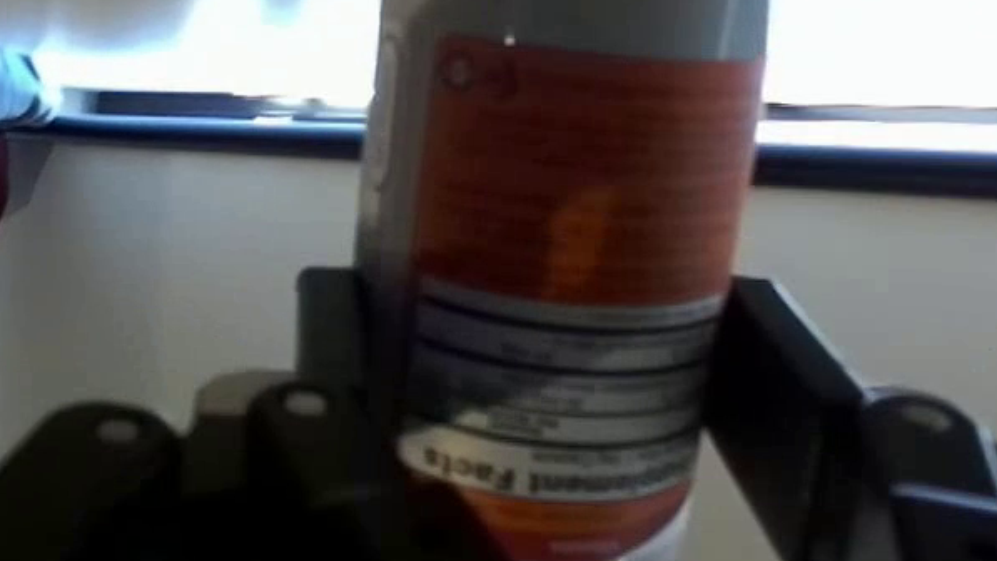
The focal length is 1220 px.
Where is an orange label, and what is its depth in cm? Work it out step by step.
Pixel: (576, 181)
Opposite edges: (413, 292), (717, 316)
Apparent size = √((717 − 413)² + (316 − 292)²) = 305 px
Actual size ≈ 3.8 cm
Distance = focal length × actual size ÷ apparent size = 1220 × 3.8 ÷ 305 = 15.2 cm
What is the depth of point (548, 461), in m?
0.15
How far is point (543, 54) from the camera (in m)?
0.14
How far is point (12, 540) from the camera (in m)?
0.10
